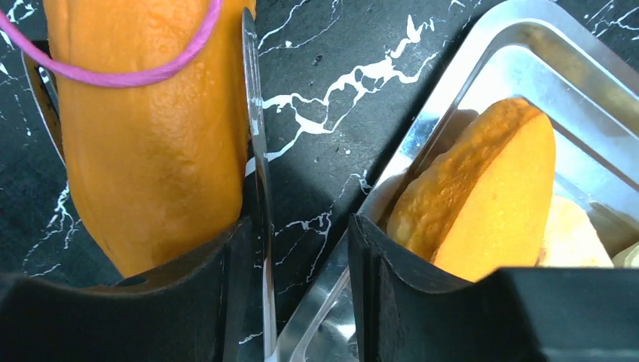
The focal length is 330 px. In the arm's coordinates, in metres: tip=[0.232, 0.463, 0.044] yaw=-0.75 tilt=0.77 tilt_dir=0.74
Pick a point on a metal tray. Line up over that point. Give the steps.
Metal tray: pixel (531, 56)
Going straight down, the gripper lands at: (299, 211)
Gap right in the picture ≈ 0.125 m
Gap up in the picture ≈ 0.083 m
Picture right, in the arm's axes = (cos(yaw), sin(yaw)) = (cos(-0.75), sin(-0.75)) = (0.732, -0.682)
Picture up, in the arm's axes = (-sin(yaw), cos(yaw)) = (0.682, 0.732)
Move = gap right × picture right + gap up × picture up = 0.125 × (0.732, -0.682) + 0.083 × (0.682, 0.732) = (0.148, -0.024) m
New position = tip + move = (0.232, 0.463) + (0.148, -0.024) = (0.380, 0.439) m
Distance to move = √(0.148² + (-0.024)²) = 0.150 m
Lined up to begin with (within 0.02 m)? 0.150 ≥ 0.02, so no
